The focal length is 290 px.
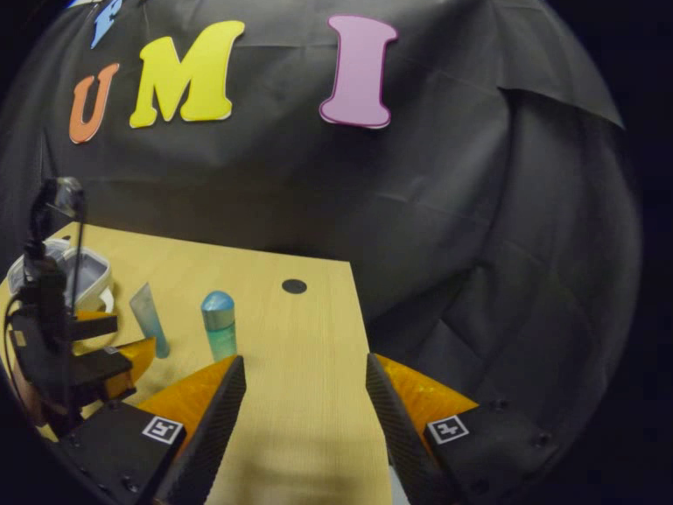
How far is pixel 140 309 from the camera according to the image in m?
0.317

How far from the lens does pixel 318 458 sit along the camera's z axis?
288 mm

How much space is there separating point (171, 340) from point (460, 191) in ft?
2.656

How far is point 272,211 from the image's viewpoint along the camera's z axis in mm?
743

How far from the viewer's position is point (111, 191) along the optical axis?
662 millimetres

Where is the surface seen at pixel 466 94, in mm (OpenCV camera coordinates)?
(369, -492, 623)

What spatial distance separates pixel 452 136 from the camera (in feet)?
2.233

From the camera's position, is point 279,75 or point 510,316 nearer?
point 279,75

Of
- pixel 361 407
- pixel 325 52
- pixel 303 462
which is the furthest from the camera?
pixel 325 52

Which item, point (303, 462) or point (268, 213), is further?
point (268, 213)

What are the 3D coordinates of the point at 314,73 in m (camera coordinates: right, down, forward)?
(-0.038, -0.491, 0.569)

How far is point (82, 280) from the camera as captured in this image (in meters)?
0.469

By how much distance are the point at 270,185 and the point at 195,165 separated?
0.217 metres

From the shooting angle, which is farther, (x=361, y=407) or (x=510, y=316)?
(x=510, y=316)

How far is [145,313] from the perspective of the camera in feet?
1.074

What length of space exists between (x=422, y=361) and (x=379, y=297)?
17.08 inches

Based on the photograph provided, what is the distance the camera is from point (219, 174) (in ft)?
2.238

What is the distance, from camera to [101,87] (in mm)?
511

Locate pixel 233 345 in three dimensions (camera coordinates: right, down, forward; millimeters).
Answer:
(-145, 150, 371)

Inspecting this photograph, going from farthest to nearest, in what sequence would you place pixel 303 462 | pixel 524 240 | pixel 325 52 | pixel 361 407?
pixel 524 240 → pixel 325 52 → pixel 361 407 → pixel 303 462

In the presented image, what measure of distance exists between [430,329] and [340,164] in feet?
2.414

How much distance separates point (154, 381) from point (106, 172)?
27.64 inches

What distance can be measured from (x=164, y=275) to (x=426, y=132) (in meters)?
0.783
